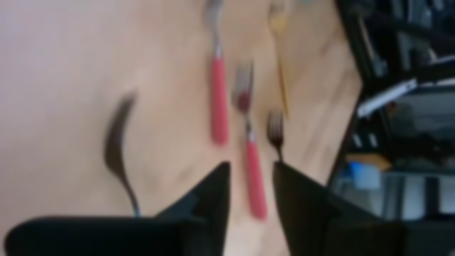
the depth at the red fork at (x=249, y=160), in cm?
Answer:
The red fork at (x=249, y=160) sits about 27.3 centimeters away.
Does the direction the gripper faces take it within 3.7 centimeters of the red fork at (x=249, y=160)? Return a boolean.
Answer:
False
